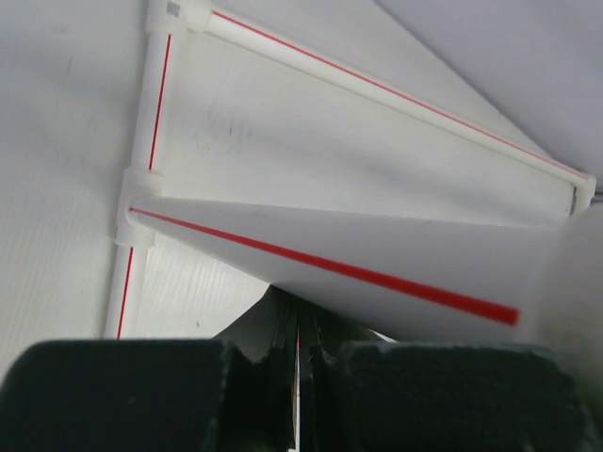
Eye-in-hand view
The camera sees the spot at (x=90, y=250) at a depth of 13 inches.
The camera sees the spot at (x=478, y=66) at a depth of 21 inches.
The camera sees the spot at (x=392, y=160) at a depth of 20 inches.
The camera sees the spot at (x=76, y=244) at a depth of 12 inches.
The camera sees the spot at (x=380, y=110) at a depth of 19 inches.
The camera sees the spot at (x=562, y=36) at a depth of 17 inches.
